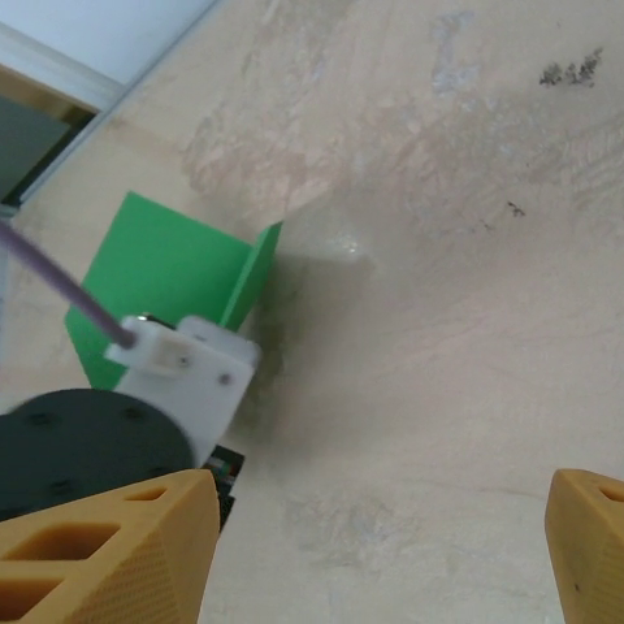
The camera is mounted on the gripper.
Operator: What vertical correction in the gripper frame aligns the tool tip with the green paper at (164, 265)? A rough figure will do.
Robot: 6 cm down.
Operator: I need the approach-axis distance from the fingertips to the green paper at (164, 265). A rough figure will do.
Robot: 26 cm.
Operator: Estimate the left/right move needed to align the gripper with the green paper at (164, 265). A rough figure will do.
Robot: 15 cm left.
